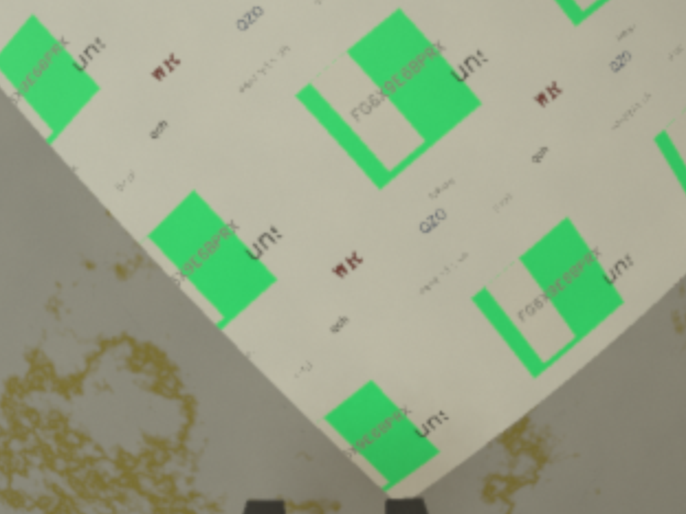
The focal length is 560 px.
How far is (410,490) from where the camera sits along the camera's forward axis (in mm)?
201

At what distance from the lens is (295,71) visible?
6.71 inches

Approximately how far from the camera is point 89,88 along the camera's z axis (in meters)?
0.169

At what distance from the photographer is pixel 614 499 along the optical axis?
0.674 feet

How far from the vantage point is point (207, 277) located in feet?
0.600

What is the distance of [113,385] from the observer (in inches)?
7.50

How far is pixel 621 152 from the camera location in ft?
0.580

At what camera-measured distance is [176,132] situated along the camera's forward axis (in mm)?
173
